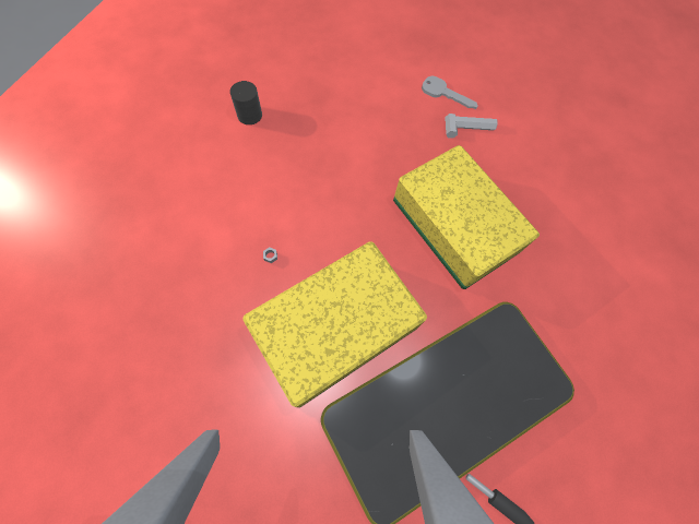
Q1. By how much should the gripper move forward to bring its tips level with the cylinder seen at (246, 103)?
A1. 23.5cm

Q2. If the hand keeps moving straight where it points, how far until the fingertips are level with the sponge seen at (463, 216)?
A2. 18.2cm

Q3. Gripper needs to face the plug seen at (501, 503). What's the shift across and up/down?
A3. 9.8cm right, 11.6cm down

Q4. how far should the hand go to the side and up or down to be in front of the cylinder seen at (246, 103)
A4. 7.4cm left, 13.2cm up

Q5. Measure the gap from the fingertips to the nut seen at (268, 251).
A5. 20.0cm

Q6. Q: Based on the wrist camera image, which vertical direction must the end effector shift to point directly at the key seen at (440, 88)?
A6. Up

